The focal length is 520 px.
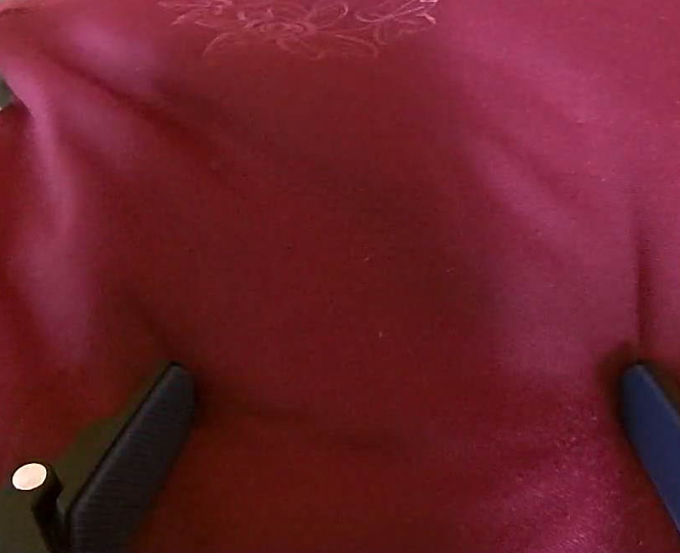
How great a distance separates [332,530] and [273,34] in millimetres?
148

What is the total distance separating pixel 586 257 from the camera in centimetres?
10.5

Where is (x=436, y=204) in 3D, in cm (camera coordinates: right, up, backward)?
(2.2, 1.7, -11.9)

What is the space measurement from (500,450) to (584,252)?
0.048 meters

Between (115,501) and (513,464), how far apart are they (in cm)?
7.1

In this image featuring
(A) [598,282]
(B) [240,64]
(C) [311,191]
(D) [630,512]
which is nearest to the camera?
(D) [630,512]

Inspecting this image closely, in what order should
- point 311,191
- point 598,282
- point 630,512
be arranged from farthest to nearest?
point 311,191 → point 598,282 → point 630,512

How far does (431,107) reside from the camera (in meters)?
0.132

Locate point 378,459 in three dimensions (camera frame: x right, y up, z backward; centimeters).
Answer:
(0.7, -3.5, -9.5)

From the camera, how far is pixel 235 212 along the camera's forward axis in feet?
0.419

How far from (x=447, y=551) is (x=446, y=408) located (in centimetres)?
2.8

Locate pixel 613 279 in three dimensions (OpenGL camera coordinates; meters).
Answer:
(0.059, -0.002, -0.102)

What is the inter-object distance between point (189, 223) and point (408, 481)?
0.081 metres

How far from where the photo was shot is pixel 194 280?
0.397ft

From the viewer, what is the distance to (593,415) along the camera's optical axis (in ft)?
0.300

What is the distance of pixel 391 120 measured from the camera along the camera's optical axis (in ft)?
0.434

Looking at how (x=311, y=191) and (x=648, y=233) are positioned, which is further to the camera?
(x=311, y=191)

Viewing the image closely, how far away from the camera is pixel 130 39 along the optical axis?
6.64 inches

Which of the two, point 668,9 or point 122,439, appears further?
point 668,9

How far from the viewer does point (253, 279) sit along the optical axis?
11.9 cm

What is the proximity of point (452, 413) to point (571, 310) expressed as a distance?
1.32 inches

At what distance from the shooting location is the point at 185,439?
0.104m

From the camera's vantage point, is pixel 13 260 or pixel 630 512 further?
pixel 13 260
